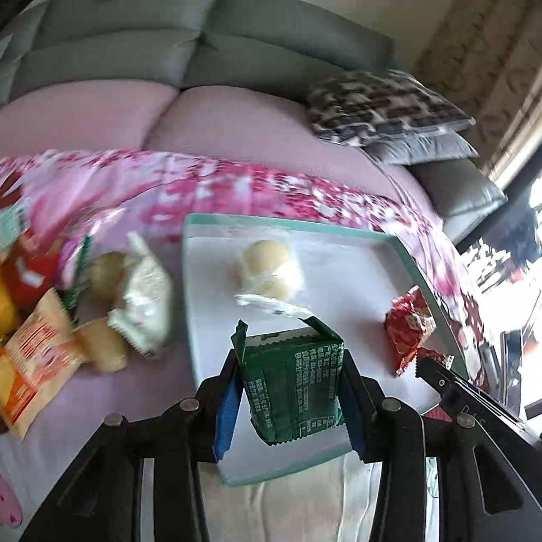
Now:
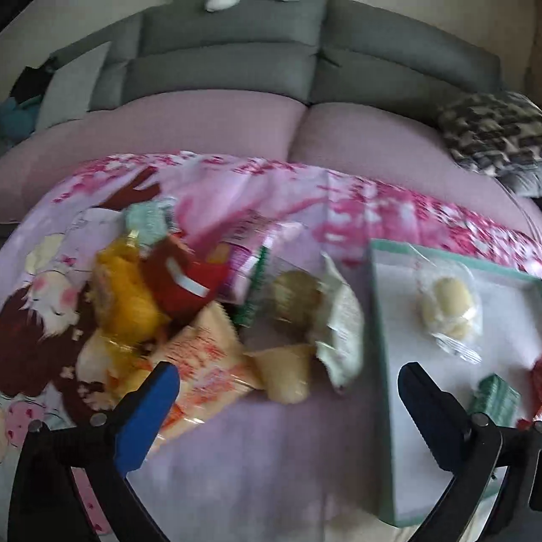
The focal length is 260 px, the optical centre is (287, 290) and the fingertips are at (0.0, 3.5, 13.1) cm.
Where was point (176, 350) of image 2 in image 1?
[23, 336]
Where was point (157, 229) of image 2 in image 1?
[13, 231]
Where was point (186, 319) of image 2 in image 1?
[32, 308]
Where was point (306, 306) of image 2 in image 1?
[116, 281]
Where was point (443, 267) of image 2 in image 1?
[262, 232]
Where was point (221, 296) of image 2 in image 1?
[56, 284]
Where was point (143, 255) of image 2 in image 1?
[3, 258]
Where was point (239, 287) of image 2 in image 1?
[68, 273]
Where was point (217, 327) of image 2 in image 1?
[52, 310]
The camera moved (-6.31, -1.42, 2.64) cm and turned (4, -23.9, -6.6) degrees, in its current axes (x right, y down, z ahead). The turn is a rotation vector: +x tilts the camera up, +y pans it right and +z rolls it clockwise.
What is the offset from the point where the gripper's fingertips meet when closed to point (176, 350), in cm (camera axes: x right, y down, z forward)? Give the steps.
In image 1: (23, 336)
Lens distortion: too large to triangulate
Depth ≈ 14.6 cm
Right of the camera ≈ -6.8 cm
Down from the camera ≈ 3.7 cm
From the fingertips = (right, down, depth) - fingertips = (-6.8, 3.7, 14.6) - (0.0, 3.5, 13.1) = (-6.8, 0.2, 1.5) cm
If I closed now, would that point be between the fingertips? no
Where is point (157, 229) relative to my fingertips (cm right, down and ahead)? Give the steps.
In image 1: (13, 231)
Lens distortion: too large to triangulate
Depth ≈ 21.6 cm
Right of the camera ≈ -12.0 cm
Down from the camera ≈ -5.7 cm
From the fingertips = (right, down, depth) - fingertips = (-12.0, -5.7, 21.6) - (0.0, 3.5, 13.1) = (-12.0, -9.2, 8.5) cm
If I closed now, would that point be between the fingertips? no
